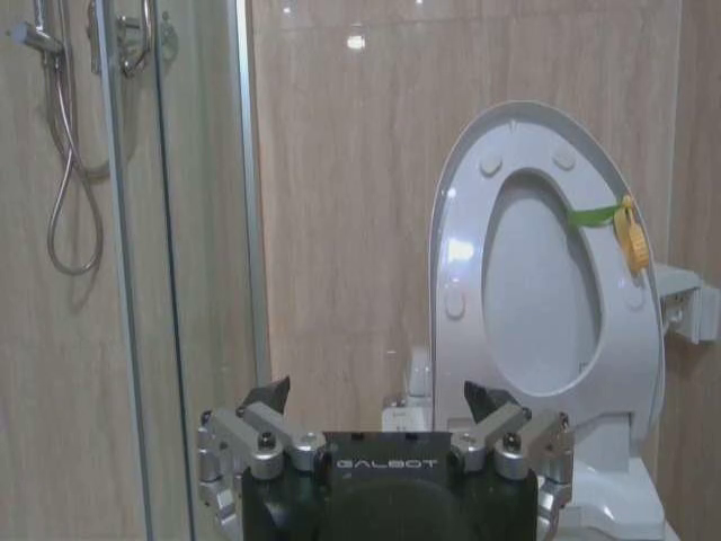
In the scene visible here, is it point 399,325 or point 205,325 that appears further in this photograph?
point 399,325

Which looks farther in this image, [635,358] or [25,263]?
[25,263]

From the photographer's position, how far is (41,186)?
0.91 meters

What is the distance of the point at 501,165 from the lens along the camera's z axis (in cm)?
62.3

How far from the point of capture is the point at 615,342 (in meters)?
0.57

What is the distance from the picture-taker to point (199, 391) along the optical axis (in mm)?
667

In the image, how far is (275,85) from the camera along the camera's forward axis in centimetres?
88.9

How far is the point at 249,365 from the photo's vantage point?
90.2 cm

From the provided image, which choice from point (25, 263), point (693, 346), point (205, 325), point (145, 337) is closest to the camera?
point (145, 337)

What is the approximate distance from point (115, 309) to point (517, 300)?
0.95 metres

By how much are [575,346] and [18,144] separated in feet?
4.28

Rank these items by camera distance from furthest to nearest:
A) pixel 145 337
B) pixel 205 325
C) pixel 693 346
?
pixel 693 346 → pixel 205 325 → pixel 145 337

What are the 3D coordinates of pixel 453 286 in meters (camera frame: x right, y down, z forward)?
(0.141, 0.011, 0.595)

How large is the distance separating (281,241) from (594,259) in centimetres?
67.0

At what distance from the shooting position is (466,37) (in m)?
0.86

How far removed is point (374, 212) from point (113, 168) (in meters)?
0.55

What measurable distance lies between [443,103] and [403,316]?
39.8 centimetres

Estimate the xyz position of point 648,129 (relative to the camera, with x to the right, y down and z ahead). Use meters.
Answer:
(0.667, -0.265, 0.859)

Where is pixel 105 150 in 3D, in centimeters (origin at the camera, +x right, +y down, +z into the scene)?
(-64.4, -23.6, 89.1)

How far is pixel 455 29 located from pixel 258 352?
0.75 meters

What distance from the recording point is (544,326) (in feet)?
2.10

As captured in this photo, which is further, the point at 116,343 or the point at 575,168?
the point at 116,343

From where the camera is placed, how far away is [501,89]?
0.86 metres
